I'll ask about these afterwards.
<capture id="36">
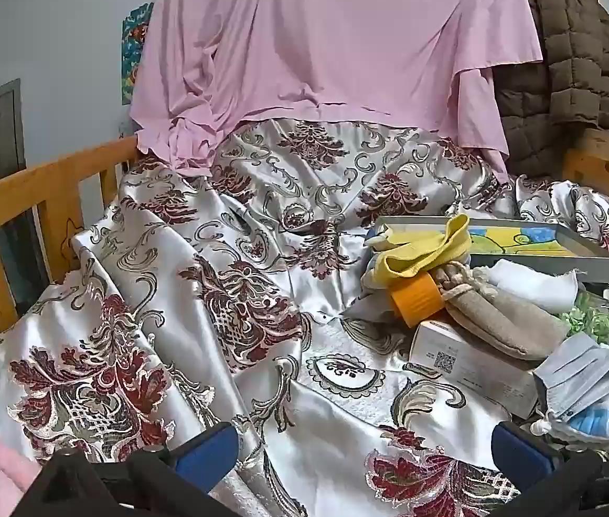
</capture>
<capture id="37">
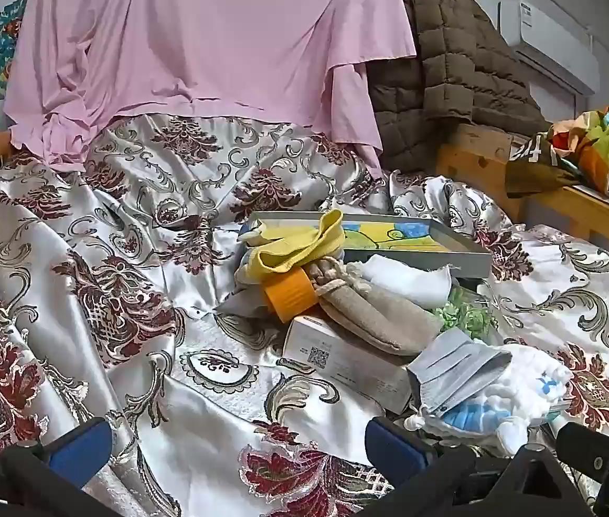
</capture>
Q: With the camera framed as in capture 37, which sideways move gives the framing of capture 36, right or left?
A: left
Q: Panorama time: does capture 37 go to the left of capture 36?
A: no
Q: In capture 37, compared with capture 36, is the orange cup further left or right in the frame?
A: left
